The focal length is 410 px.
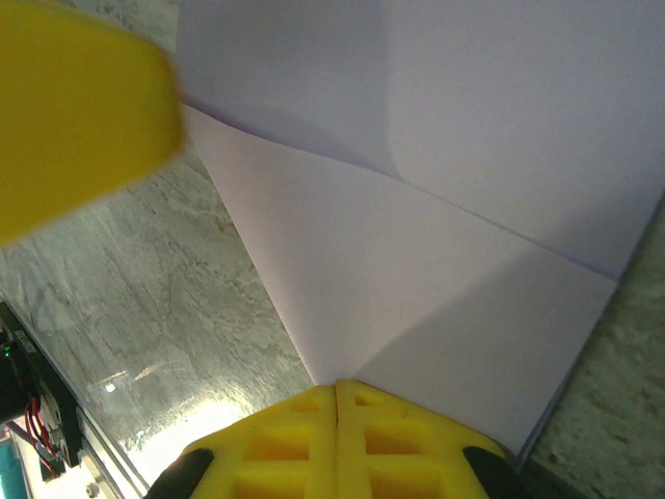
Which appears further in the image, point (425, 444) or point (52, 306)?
point (52, 306)

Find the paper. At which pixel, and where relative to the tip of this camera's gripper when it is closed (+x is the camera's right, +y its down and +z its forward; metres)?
[416, 260], offset (0.014, -0.034, -0.021)

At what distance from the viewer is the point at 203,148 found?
0.108 meters

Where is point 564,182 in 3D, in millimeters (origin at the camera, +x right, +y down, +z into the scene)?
(31, -9, 54)

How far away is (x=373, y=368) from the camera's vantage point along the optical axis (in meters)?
0.085

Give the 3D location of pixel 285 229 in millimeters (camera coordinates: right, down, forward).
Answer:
(-11, -5, 94)

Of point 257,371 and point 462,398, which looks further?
point 257,371

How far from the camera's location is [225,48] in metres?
0.093

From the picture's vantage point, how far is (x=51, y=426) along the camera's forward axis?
33.4 cm

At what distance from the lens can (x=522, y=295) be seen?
0.061 metres

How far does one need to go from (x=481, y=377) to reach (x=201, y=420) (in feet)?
0.394

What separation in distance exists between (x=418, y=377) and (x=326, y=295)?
26 mm

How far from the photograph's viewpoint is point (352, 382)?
0.295 feet

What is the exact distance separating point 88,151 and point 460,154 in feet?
0.168

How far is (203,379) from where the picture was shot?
143 mm

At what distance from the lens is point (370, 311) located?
82 millimetres

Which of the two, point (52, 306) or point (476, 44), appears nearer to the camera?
point (476, 44)

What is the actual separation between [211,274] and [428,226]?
0.076 metres
